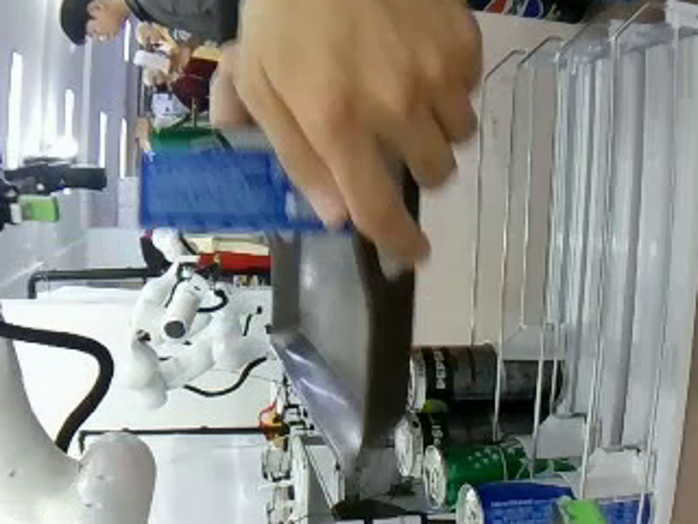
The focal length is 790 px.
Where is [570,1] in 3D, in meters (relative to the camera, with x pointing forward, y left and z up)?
(0.627, -0.184, 0.222)

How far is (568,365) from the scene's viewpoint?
655mm

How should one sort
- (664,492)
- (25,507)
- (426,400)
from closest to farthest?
(664,492) < (426,400) < (25,507)

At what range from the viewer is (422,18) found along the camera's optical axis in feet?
1.053

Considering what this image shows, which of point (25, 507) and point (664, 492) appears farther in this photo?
point (25, 507)

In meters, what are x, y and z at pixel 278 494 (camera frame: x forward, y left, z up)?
(2.918, 0.273, -0.881)

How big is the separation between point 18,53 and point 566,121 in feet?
15.671

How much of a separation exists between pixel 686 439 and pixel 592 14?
0.360m

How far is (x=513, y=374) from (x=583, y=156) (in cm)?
19.3

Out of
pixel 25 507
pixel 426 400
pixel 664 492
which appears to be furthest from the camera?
pixel 25 507

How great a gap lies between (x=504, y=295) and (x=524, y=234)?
6.8cm

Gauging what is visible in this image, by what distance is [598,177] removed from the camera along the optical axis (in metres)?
0.616

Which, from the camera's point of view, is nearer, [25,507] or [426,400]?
[426,400]

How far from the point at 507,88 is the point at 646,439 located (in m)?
0.429

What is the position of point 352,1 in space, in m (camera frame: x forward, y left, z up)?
(0.320, -0.001, 0.109)

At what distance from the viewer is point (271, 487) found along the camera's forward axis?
2972 millimetres

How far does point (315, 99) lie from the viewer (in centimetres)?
32.2

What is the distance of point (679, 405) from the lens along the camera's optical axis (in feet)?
1.634

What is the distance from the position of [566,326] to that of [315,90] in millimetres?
418

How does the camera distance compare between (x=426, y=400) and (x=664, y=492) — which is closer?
(x=664, y=492)

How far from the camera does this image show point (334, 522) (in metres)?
2.940

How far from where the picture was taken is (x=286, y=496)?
2895 millimetres

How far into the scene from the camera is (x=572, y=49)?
0.632 m
